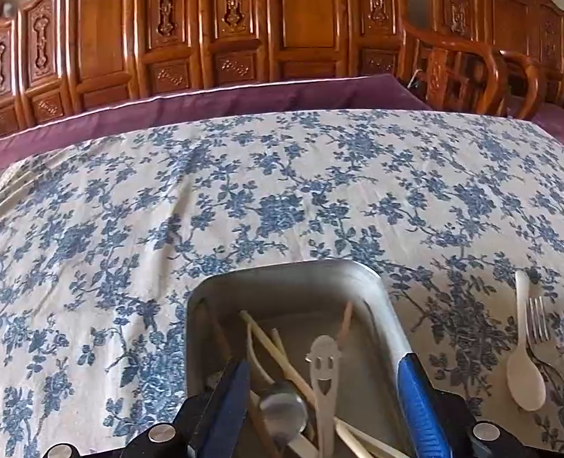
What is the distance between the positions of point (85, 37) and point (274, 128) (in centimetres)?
97.6

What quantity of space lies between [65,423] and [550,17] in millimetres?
1862

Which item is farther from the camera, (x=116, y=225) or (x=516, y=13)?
(x=516, y=13)

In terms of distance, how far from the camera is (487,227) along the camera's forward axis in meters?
0.344

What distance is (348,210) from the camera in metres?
0.368

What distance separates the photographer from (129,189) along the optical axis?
0.424 m

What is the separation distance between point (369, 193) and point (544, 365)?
10.01 inches

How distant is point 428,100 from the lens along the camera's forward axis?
977 millimetres

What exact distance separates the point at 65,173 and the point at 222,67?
0.784 meters

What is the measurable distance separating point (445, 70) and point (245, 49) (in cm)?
62.6

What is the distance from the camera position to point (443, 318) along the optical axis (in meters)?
0.256

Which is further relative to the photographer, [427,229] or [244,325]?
[427,229]

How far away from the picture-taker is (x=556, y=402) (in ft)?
0.608

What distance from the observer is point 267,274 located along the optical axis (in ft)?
0.768

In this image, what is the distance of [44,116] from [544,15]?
200.5 centimetres

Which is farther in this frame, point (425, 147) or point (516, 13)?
point (516, 13)

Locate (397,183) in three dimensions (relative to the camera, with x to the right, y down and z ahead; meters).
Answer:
(0.134, -0.055, 0.409)

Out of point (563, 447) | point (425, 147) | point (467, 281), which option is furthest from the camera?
point (425, 147)

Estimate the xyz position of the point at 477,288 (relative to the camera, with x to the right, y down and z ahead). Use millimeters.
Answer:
(169, 49, 278)

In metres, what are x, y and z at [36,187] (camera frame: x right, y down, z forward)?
(-0.372, -0.074, 0.455)

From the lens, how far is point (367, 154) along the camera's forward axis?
467mm

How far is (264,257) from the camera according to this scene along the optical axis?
317 mm

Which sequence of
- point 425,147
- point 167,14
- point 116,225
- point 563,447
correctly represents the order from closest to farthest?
point 563,447, point 116,225, point 425,147, point 167,14
